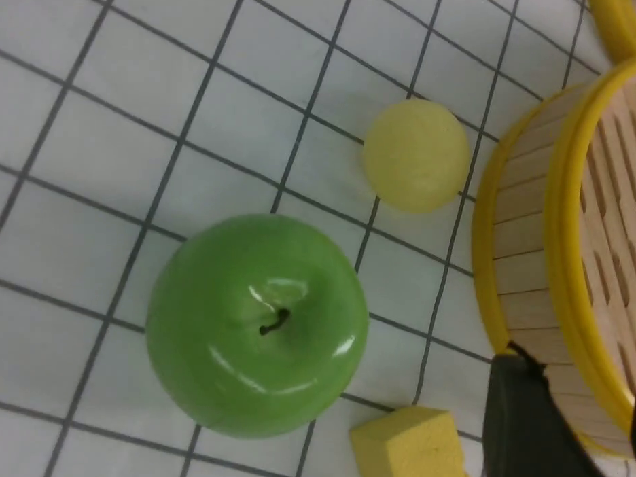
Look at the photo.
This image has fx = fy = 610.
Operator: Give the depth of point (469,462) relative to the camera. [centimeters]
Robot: 29.8
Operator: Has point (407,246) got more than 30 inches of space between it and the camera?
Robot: No
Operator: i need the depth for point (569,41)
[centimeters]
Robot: 37.7
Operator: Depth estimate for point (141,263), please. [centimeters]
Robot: 25.2
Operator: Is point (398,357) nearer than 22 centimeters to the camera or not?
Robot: No
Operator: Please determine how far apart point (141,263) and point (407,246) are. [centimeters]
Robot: 12.7
